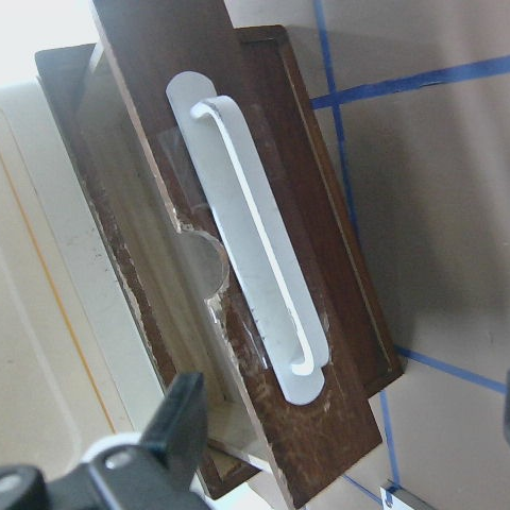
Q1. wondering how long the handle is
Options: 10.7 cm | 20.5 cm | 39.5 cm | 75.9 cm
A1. 20.5 cm

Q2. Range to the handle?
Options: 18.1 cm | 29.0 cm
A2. 29.0 cm

